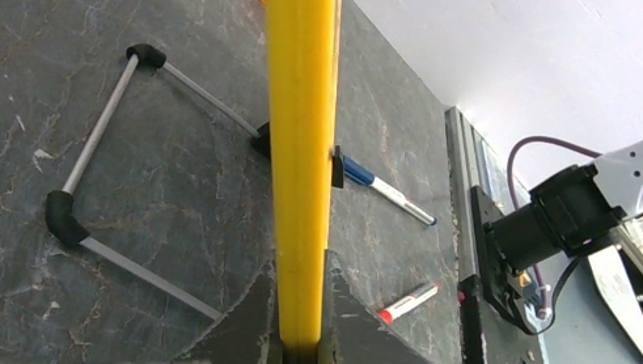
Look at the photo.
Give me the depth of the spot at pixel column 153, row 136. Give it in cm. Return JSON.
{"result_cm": 32}
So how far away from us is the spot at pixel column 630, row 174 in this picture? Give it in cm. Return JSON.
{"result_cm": 54}
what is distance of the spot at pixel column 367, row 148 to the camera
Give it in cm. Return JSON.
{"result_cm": 54}
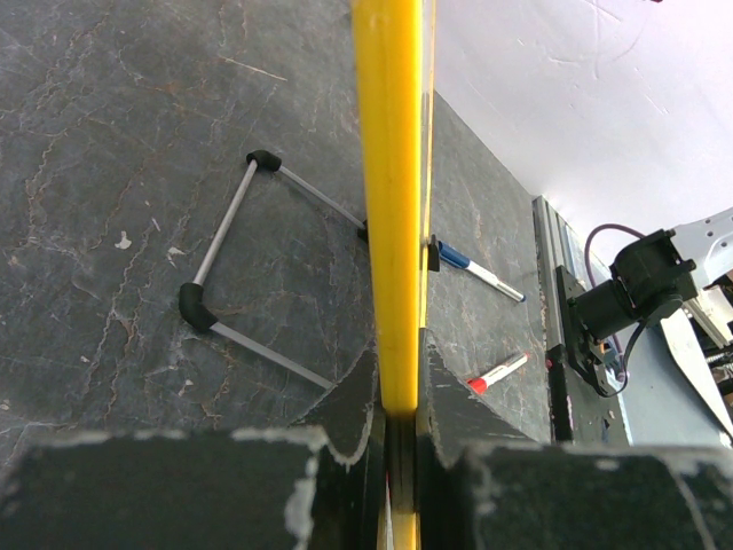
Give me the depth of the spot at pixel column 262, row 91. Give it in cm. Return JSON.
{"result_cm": 41}
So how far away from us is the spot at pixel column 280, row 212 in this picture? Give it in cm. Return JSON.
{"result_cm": 34}
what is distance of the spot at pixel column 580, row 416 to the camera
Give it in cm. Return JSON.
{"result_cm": 47}
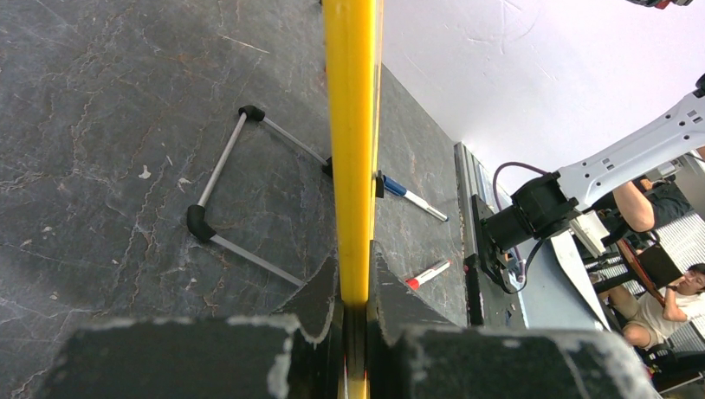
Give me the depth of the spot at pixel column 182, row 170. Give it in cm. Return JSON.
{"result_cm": 26}
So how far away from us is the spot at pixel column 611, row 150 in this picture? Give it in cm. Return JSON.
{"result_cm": 51}
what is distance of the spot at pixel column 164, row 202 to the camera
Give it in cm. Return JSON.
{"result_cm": 24}
